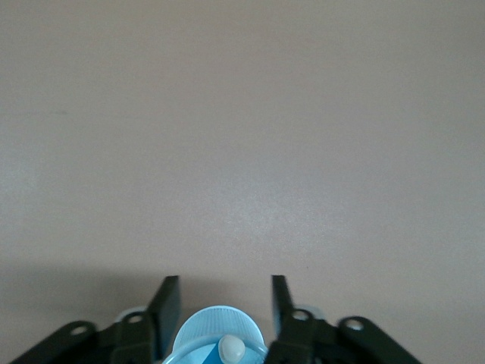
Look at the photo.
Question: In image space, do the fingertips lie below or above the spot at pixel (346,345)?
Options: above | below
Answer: above

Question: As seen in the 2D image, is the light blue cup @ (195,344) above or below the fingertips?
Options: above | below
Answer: below

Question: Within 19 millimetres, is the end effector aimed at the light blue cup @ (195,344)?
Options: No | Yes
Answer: No

